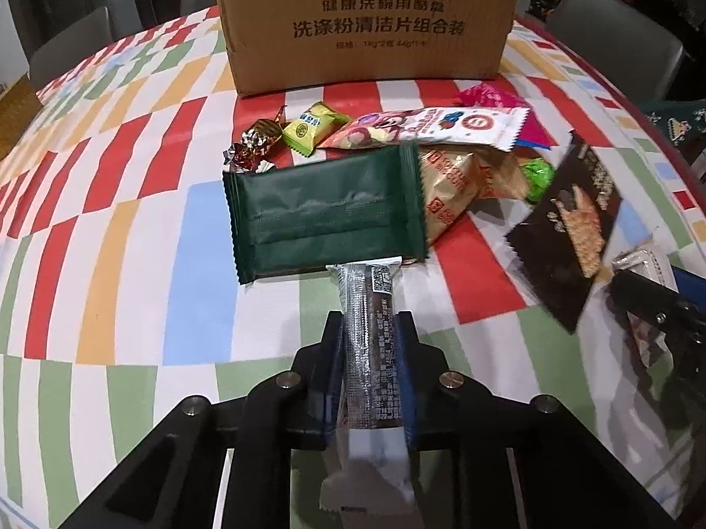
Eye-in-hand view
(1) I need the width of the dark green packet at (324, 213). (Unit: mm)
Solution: 48
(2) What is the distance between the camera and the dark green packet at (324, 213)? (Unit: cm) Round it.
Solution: 14
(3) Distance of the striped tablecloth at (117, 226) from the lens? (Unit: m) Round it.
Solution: 0.16
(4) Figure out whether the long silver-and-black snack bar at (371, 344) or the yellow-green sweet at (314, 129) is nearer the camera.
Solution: long silver-and-black snack bar
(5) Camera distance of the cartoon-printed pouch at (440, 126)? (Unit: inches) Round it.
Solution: 5
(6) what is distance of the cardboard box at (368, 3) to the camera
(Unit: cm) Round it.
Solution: 18
